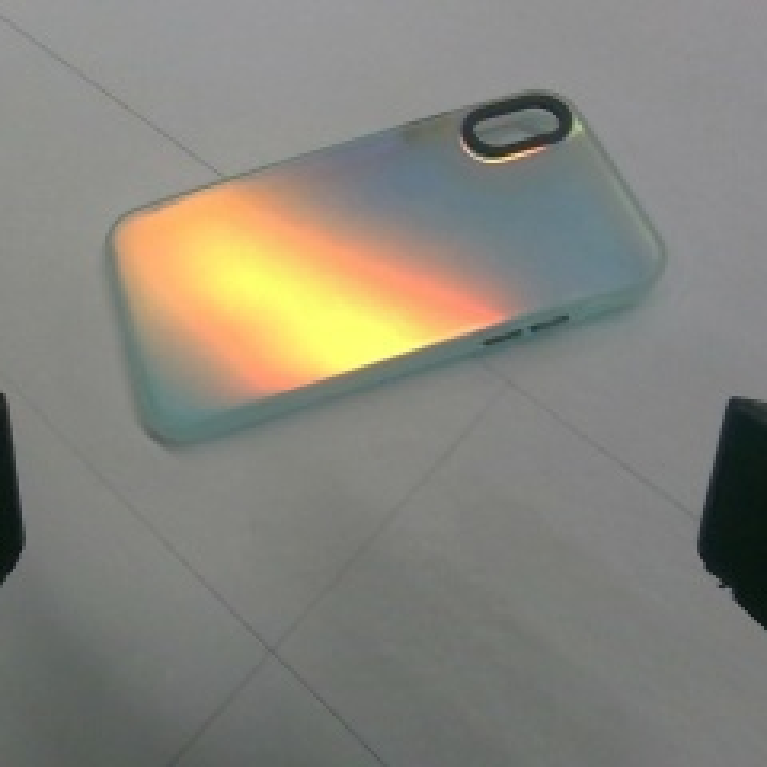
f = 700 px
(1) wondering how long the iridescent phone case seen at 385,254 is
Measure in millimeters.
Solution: My estimate is 154 mm.
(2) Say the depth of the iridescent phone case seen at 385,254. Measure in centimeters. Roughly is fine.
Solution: Its depth is about 20 cm.
